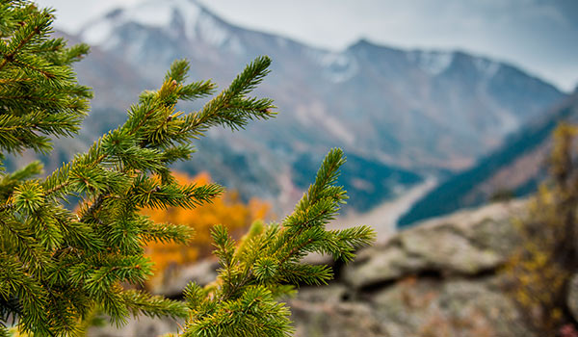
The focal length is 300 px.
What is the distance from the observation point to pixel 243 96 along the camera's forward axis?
1344mm

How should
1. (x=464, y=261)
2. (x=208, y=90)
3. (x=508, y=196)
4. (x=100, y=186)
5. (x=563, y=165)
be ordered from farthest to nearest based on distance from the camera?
(x=508, y=196), (x=464, y=261), (x=563, y=165), (x=208, y=90), (x=100, y=186)

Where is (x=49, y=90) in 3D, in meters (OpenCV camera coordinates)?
(-1.00, -0.33, 1.27)

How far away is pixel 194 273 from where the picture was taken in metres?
13.3

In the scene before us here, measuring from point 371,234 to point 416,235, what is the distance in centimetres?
1300

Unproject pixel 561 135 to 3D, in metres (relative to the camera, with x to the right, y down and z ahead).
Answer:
(6.53, -0.80, 7.30)

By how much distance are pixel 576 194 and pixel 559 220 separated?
27.7 inches

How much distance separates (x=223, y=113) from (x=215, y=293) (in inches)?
32.3

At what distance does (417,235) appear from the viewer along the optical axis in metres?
12.9

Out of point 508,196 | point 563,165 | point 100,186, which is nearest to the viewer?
point 100,186

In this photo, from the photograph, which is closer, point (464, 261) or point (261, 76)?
point (261, 76)

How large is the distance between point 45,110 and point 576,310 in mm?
10742

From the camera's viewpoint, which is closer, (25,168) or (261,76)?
(261,76)

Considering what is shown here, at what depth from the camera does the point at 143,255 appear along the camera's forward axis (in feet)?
3.69

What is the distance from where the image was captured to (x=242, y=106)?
1.31 meters

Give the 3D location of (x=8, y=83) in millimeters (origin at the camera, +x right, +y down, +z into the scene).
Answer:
(-1113, -338, 1205)

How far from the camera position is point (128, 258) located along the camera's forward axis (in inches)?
41.1

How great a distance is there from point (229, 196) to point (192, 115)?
25962 millimetres

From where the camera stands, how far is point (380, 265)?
460 inches

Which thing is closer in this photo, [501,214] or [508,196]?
[501,214]

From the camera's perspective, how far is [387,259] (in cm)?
1199

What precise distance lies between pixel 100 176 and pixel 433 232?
13953 mm

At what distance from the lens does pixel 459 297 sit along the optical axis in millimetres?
9938
